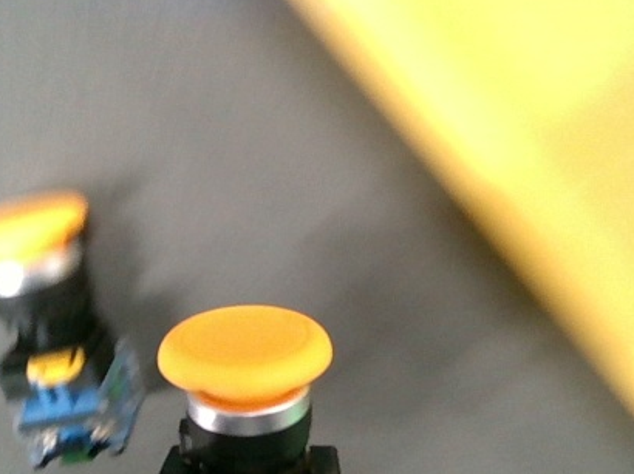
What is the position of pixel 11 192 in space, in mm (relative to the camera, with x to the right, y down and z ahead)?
(-98, -14, 186)

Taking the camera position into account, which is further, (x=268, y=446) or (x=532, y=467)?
(x=532, y=467)

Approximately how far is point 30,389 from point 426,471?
0.149 meters

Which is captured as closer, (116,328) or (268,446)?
(268,446)

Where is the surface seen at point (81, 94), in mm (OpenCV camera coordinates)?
(-72, -43, 181)

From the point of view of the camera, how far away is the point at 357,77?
186 millimetres

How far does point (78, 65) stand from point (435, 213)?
0.398ft

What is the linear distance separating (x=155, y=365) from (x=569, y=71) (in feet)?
0.546

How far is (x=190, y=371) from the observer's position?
0.129 m

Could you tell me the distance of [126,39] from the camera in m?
0.178

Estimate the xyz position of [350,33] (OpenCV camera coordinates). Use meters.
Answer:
(0.009, -0.059, 0.178)

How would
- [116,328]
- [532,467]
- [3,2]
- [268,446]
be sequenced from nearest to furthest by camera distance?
[268,446] < [3,2] < [116,328] < [532,467]

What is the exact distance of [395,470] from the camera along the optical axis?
22.9 cm

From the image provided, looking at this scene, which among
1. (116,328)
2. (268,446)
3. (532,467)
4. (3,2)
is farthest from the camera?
(532,467)

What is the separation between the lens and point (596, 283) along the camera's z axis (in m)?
0.189

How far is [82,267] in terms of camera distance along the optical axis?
17.5cm

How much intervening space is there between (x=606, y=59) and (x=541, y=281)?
0.074 meters

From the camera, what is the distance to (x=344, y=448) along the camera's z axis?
22.4 cm

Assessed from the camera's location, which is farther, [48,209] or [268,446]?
[48,209]

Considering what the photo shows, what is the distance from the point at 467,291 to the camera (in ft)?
0.691

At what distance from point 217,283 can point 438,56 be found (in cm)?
10.0

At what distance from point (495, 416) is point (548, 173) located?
0.303 feet

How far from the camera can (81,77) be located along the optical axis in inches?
7.07
